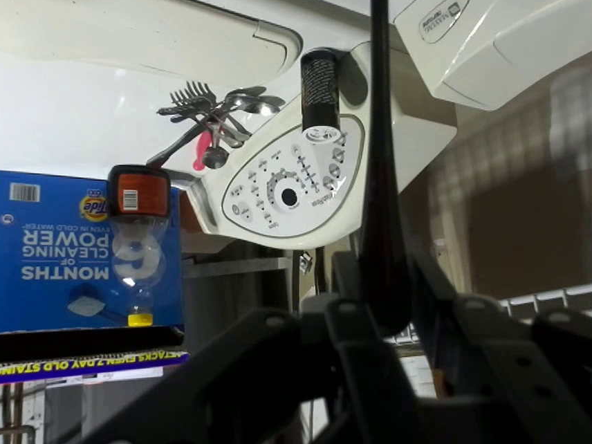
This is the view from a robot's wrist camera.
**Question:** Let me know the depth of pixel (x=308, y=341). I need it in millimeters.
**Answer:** About 121 mm.

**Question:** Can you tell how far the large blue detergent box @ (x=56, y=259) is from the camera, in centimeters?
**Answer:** About 78.9 cm.

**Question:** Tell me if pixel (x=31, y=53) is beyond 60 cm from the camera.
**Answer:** No.

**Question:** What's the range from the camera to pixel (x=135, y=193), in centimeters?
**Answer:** About 81.6 cm.

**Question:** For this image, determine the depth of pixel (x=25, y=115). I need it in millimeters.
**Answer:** About 632 mm.

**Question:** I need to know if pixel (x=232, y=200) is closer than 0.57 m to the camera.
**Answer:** No.

